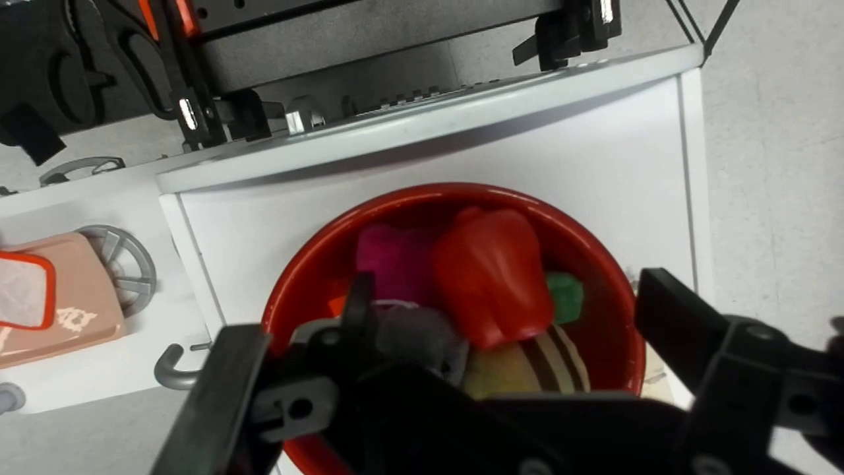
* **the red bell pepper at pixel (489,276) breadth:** 3.7 centimetres
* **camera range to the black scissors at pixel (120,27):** 31.8 centimetres
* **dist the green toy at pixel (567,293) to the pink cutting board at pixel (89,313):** 64.8 centimetres
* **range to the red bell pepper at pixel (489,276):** 16.7 centimetres
